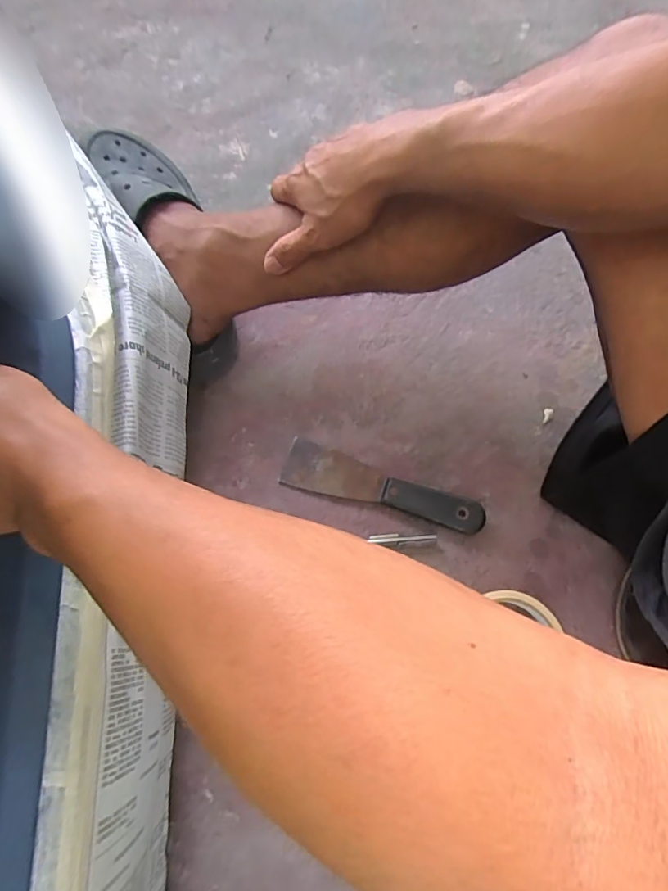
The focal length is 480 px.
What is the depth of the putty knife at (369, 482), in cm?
46.5
